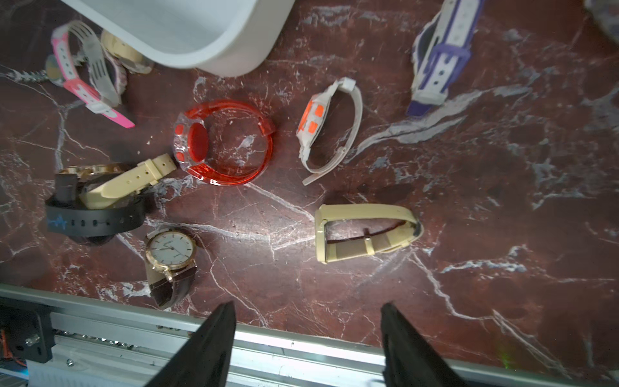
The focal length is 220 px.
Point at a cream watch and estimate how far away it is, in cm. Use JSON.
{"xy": [171, 246], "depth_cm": 19.7}
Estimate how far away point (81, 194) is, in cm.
17.4
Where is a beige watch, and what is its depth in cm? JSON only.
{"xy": [396, 238], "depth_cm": 16.5}
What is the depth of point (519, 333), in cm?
17.1
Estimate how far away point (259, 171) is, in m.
0.174
